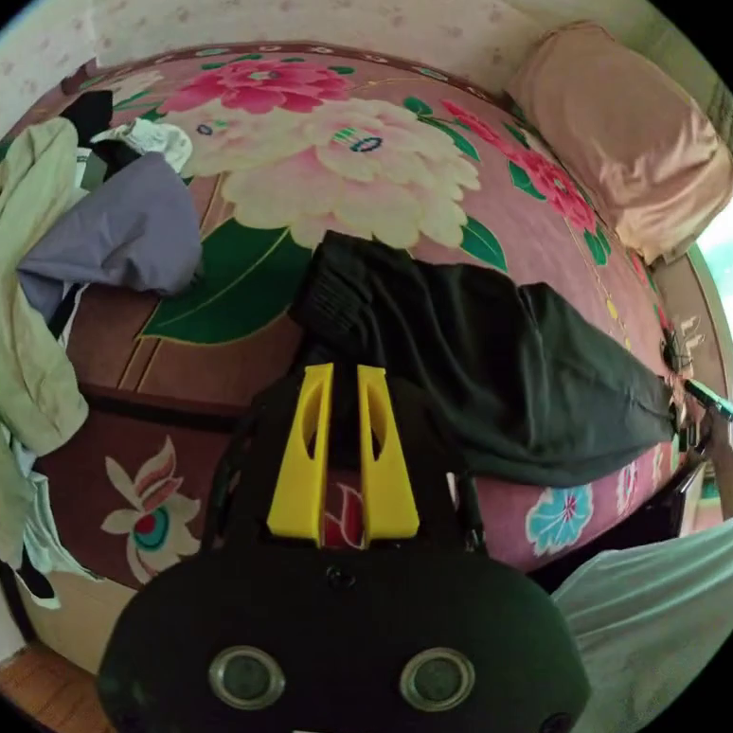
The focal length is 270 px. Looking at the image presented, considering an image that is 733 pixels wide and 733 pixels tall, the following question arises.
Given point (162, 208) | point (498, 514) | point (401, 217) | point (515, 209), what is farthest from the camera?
point (515, 209)

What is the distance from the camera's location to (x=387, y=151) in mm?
374

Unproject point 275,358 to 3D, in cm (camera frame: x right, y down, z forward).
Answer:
(-7.7, -0.7, 21.8)

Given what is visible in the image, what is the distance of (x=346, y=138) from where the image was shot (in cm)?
36.2

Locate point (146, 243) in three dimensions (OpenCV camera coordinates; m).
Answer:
(-0.159, -0.092, 0.142)

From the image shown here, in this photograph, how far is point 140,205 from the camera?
5.30 inches

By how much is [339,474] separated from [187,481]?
0.409 ft

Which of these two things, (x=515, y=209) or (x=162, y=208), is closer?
(x=162, y=208)

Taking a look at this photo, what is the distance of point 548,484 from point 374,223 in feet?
1.226

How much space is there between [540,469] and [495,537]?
3.52 inches

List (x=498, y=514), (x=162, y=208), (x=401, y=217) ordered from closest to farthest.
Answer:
(x=162, y=208)
(x=498, y=514)
(x=401, y=217)

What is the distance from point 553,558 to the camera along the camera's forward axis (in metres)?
0.250

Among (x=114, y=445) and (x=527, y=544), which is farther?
(x=527, y=544)

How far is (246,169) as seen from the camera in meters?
0.284

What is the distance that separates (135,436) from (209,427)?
70 millimetres

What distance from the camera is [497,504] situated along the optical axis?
242mm

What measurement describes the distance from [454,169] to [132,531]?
67.4 centimetres

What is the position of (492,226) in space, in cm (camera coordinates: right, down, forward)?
(20.5, -22.2, 37.1)

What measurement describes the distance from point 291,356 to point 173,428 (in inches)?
4.62

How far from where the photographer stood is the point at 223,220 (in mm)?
248

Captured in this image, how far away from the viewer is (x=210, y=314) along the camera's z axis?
0.699 feet

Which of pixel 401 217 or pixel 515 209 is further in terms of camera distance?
pixel 515 209

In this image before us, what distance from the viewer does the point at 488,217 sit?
14.87 inches
